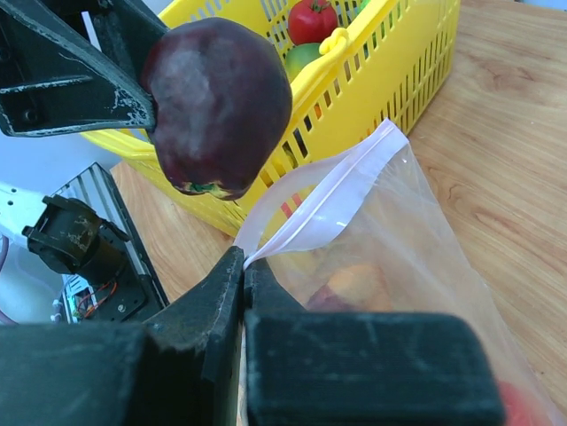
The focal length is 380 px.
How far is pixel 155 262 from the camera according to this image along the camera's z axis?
0.563 metres

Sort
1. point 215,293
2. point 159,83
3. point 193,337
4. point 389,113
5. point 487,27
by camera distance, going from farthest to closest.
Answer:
point 487,27, point 389,113, point 159,83, point 215,293, point 193,337

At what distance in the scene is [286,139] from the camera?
28.4 cm

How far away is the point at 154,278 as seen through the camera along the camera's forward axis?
546 mm

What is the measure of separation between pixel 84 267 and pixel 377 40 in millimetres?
459

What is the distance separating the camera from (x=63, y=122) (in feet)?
0.609

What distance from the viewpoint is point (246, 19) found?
579 millimetres

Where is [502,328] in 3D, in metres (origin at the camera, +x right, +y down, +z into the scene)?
(0.199, 0.105, 0.357)

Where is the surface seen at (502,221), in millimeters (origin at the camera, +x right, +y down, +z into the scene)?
(236, 9, 423)

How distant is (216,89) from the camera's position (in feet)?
0.526

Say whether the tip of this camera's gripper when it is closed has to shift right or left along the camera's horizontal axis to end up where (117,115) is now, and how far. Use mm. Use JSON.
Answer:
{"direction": "left", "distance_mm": 64}

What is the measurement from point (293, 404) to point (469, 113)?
1.876 feet

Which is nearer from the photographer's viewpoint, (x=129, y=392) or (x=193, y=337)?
(x=129, y=392)

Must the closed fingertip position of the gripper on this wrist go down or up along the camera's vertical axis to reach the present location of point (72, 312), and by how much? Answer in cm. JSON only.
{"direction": "down", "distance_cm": 13.2}

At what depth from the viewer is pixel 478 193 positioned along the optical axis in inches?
17.74

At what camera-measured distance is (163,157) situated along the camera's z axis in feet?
0.571

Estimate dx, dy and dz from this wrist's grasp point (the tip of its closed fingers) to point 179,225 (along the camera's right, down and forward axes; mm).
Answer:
(-149, 3, 441)

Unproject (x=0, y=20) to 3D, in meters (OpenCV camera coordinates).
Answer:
(-0.130, -0.088, 0.165)

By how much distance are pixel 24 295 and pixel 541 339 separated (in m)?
0.722

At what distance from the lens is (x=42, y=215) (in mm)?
452

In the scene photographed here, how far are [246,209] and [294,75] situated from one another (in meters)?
0.294

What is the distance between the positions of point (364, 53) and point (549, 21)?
1.326ft

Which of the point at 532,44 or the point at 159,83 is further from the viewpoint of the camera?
the point at 532,44

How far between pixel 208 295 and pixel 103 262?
1.627 ft

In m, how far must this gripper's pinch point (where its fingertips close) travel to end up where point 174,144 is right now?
0.062

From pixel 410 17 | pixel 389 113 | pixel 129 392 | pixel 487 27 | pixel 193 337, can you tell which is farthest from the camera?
pixel 487 27

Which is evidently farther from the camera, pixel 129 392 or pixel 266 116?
pixel 266 116
